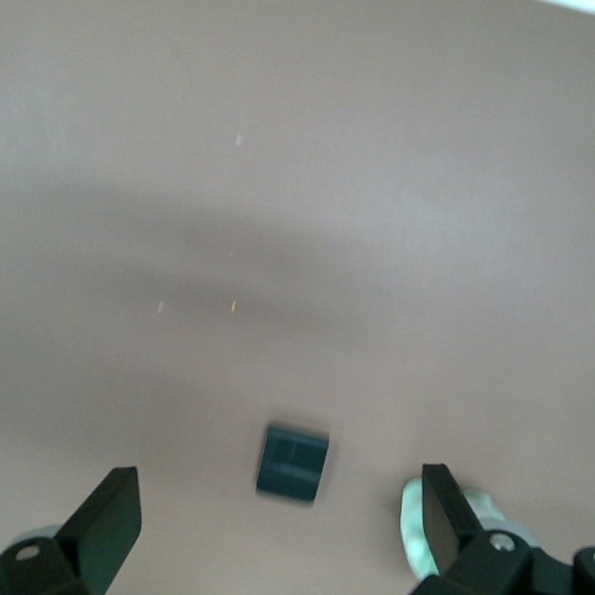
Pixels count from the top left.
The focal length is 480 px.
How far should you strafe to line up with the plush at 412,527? Right 11.5 centimeters.
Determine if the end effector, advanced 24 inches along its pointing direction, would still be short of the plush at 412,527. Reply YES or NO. NO.
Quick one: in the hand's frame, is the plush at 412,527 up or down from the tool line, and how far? Down 21.1 centimeters.
